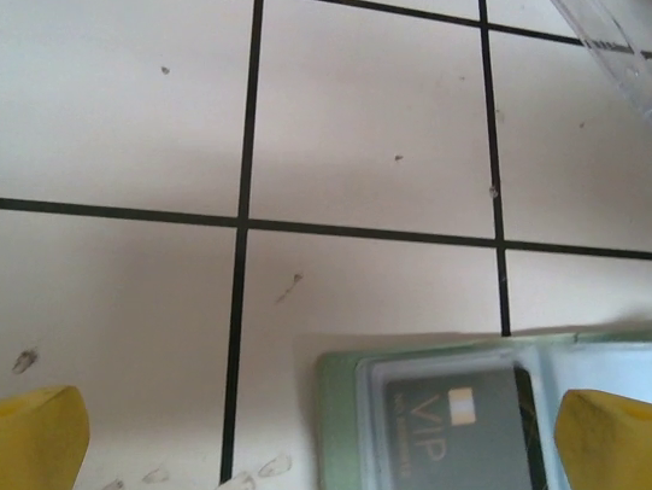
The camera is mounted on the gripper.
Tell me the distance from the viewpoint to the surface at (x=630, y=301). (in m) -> around 0.195 metres
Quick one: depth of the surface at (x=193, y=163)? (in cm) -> around 16.8 centimetres
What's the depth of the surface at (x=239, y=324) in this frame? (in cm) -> around 15.9 centimetres
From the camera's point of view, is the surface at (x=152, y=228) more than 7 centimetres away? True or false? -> true
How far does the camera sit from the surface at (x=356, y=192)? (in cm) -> around 17.9 centimetres
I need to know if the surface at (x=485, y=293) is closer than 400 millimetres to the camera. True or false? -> true
